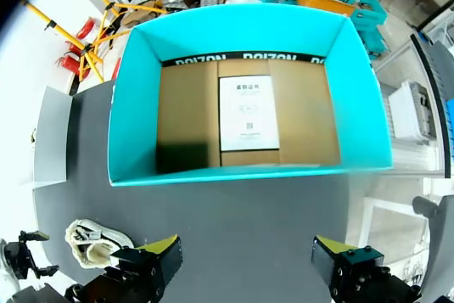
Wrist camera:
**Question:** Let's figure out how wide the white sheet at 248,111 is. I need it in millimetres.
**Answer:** 114

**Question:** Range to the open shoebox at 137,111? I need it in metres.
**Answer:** 0.262

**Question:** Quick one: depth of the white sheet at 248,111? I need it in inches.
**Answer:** 13.6

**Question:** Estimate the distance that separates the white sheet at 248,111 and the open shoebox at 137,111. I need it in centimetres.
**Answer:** 21.5

